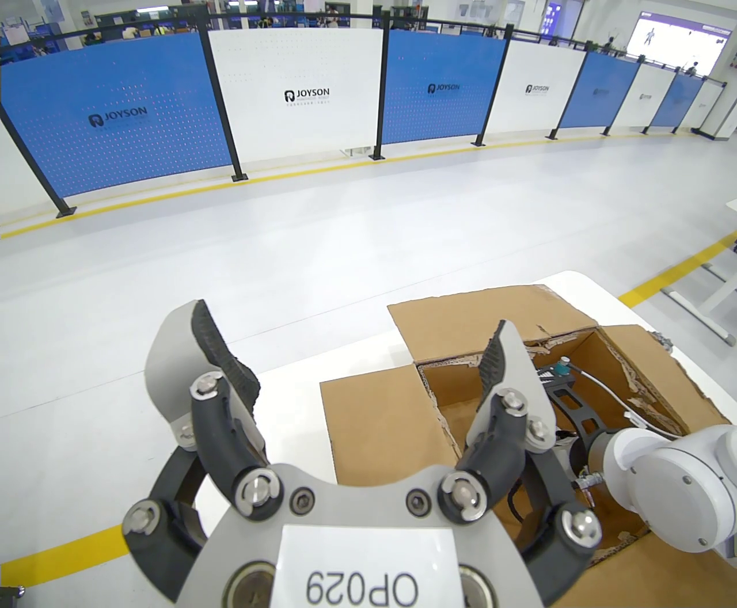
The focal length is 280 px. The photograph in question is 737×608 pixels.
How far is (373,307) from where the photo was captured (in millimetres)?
1484

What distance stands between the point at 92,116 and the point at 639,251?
4127 mm

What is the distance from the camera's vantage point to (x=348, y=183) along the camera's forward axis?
2441mm

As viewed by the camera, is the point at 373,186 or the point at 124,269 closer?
the point at 124,269

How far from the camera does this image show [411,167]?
2.721 meters

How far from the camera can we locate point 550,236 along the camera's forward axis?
2035mm

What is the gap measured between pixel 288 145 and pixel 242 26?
2.813 ft

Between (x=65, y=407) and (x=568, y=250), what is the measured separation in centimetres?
300.7

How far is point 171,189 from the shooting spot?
229.1 centimetres

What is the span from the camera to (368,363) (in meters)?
0.530

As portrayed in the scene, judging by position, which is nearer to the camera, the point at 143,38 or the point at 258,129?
the point at 143,38

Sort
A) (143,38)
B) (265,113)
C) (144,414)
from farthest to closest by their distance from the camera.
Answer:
(265,113)
(143,38)
(144,414)

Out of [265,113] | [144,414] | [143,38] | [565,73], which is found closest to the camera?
[144,414]

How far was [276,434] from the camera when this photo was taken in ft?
1.445

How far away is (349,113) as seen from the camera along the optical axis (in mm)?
2445

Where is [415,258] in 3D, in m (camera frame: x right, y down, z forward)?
(0.379, -0.335, 1.784)

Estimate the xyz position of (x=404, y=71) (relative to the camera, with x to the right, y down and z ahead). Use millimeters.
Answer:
(426, -2150, 2373)

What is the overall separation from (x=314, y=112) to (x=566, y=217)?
2.333 meters

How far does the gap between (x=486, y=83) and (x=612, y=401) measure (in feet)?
11.782

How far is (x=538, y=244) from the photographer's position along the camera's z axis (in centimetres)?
194.9

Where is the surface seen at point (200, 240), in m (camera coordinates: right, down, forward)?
(-1.056, -0.469, 1.823)

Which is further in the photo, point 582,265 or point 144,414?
point 582,265

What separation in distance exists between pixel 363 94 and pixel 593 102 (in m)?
3.624
